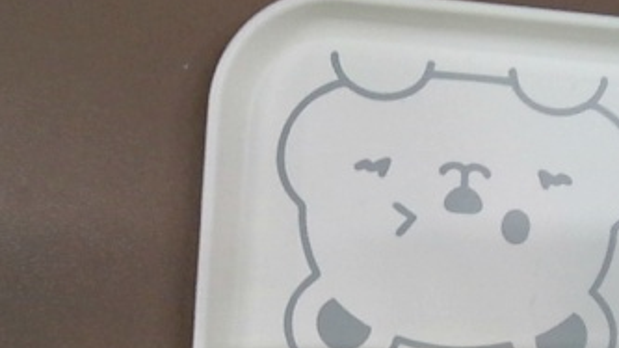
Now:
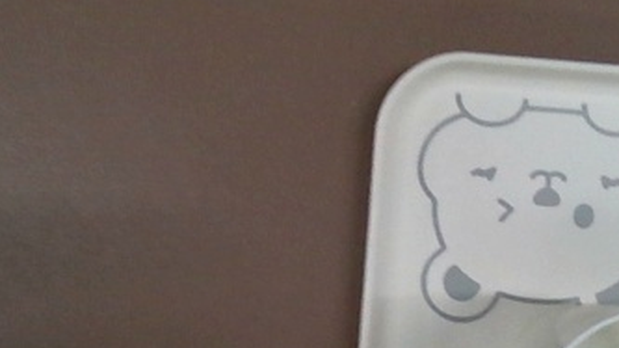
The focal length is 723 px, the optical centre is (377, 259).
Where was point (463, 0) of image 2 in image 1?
out of view
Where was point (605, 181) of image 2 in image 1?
[544, 178]
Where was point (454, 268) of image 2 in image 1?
[332, 304]
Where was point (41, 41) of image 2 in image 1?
out of view
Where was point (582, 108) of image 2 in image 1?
[510, 75]
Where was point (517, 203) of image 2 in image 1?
[421, 210]
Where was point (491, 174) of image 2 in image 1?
[384, 167]
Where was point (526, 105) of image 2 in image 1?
[432, 69]
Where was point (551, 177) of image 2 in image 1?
[468, 173]
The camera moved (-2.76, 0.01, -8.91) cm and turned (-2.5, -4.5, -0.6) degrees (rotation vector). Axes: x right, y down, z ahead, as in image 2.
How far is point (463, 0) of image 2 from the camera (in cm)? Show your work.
Same point in image 1: out of view, so can't triangulate
Depth: about 28.5 cm
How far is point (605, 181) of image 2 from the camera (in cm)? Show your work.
Same point in image 1: (544, 178)
Lens distortion: small
With the camera's turn undone = (544, 178) rotated by (2.5, 4.5, 0.6) degrees = (607, 146)
Parallax in y = 146 - 181 = -35 px
Pixels from centre = 146 - 259 = -113 px
Depth = (focal length * move down - pixels from centre * move ahead) / parallax = (723 * 0.01 - (-113) * (-8.91)) / (-35) = (7.23 - 1006.83) / (-35) = -999.6 / (-35) = 28.6 cm
